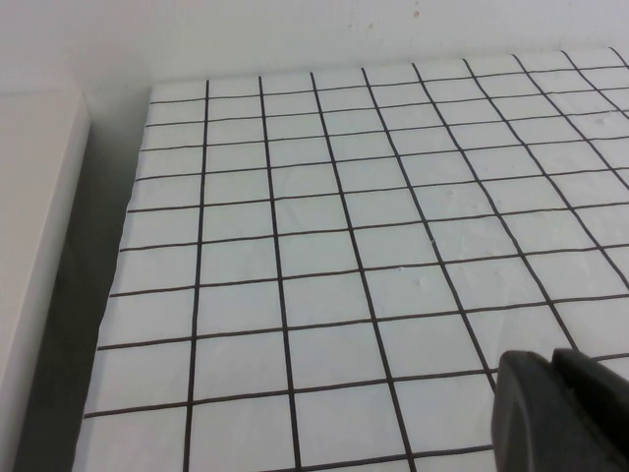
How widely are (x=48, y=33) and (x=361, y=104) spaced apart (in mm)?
274

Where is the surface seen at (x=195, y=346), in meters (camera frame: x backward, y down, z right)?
(-0.323, 0.056, -0.063)

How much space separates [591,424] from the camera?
8.4 centimetres

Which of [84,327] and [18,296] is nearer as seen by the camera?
[18,296]

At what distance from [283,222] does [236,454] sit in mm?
170

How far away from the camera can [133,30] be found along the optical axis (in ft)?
1.701

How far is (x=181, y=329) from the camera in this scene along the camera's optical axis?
0.333 m

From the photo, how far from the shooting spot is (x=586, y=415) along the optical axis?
0.283 ft

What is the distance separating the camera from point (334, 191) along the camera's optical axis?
427 millimetres

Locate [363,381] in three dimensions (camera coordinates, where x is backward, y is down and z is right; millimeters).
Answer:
(-303, 70, 27)

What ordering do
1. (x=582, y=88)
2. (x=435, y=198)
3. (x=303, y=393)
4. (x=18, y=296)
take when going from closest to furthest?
(x=303, y=393), (x=18, y=296), (x=435, y=198), (x=582, y=88)

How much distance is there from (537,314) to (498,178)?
13.3 cm

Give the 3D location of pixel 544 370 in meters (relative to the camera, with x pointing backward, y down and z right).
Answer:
(-0.100, 0.021, 0.039)

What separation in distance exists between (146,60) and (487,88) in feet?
1.009

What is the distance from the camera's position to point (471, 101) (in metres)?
0.518

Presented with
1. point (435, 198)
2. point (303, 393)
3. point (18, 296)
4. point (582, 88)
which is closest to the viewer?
point (303, 393)

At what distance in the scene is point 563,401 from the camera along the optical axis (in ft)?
0.292

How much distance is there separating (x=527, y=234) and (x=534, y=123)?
0.478 feet

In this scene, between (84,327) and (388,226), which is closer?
(388,226)

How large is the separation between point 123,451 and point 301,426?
0.083 metres

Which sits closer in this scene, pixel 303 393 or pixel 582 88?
pixel 303 393

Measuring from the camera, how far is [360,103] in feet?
1.713

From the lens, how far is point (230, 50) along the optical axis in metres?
0.543
